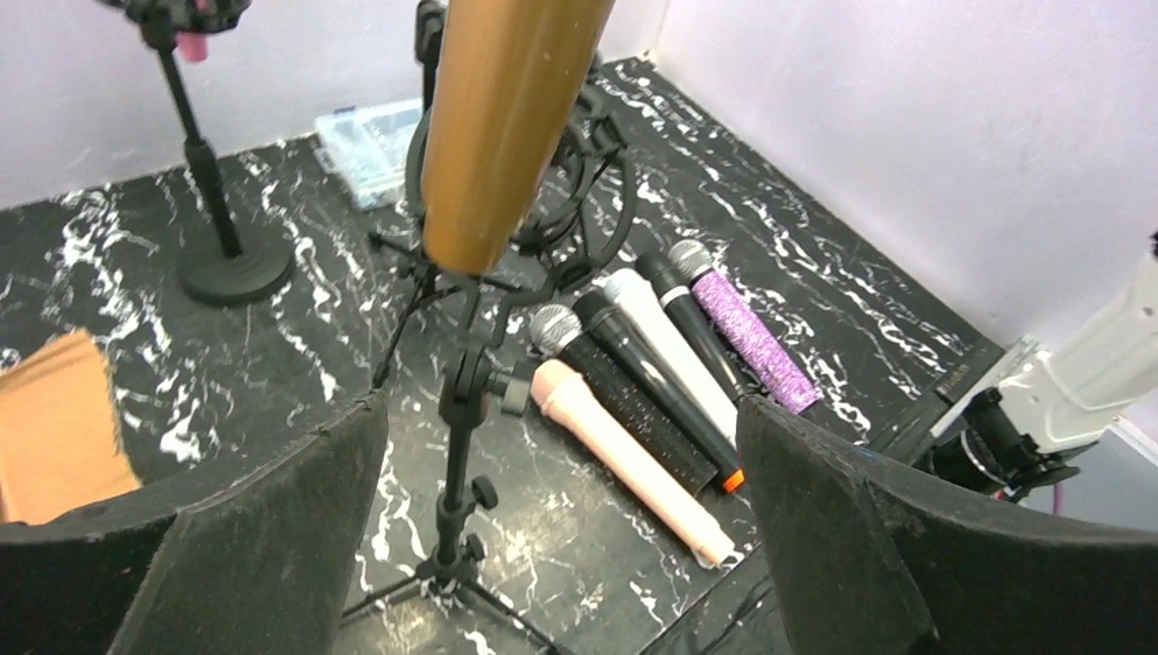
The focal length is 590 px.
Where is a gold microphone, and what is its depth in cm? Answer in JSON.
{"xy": [520, 44], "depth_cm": 12.8}
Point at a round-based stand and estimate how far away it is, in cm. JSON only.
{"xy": [223, 280], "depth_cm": 58.2}
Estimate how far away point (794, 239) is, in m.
0.811
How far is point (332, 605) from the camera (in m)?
0.116
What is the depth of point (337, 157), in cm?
68.4
